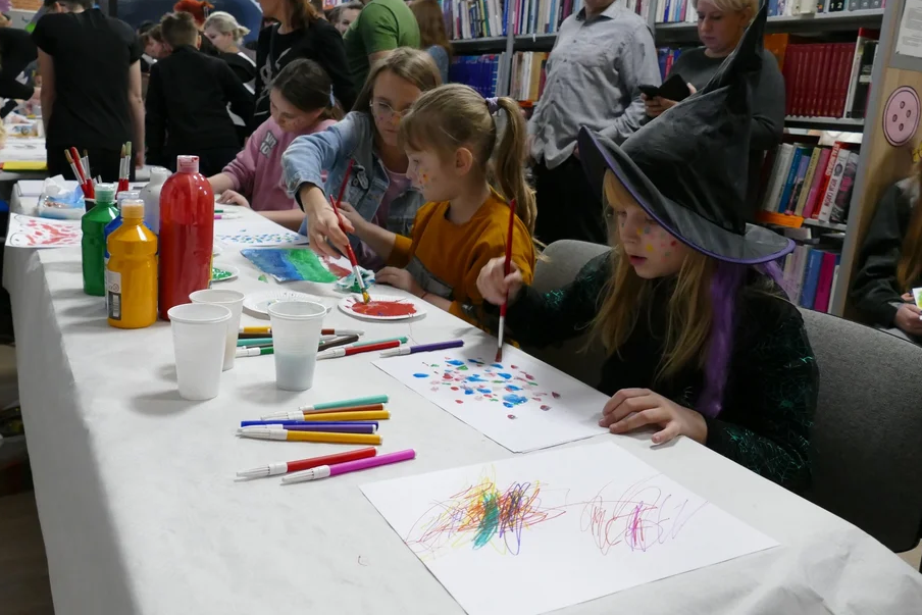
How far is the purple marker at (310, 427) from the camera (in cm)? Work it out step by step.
Edge pixels: (241, 426), (378, 426)
True size parallel to the image plane: about 14.9 cm
Size in the image = 378 - 241 = 137 px
Focal length: about 750 px
Depth = focal length * true size / size in the image = 750 * 14.9 / 137 = 81.6 cm
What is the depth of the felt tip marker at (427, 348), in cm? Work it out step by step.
Edge pixels: (380, 353), (463, 343)
True size parallel to the image plane: about 12.2 cm
Size in the image = sqrt((463 - 380)^2 + (353 - 343)^2) = 84 px
Depth = focal length * true size / size in the image = 750 * 12.2 / 84 = 108.9 cm
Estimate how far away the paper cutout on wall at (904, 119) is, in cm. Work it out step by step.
Edge pixels: (905, 85), (897, 146)
True size parallel to the image plane: about 19.3 cm
Size in the image = sqrt((905 - 897)^2 + (146 - 85)^2) = 62 px
Depth = focal length * true size / size in the image = 750 * 19.3 / 62 = 233.5 cm
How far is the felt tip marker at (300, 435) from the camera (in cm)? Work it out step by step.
Edge pixels: (236, 431), (382, 439)
True size parallel to the image plane: about 15.6 cm
Size in the image = sqrt((382 - 236)^2 + (439 - 431)^2) = 146 px
Depth = focal length * true size / size in the image = 750 * 15.6 / 146 = 80.1 cm
